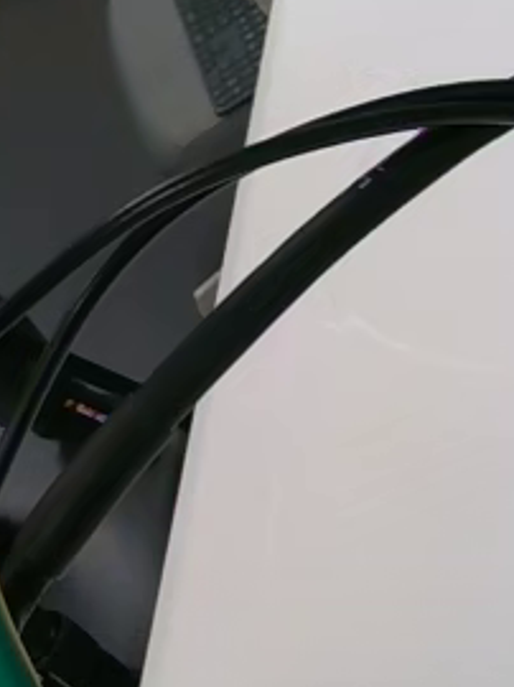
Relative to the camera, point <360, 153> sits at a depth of 63.0 centimetres.
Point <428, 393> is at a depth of 50.4 centimetres.
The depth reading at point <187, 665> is 46.5 centimetres.
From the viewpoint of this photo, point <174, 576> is 49.9 centimetres away.
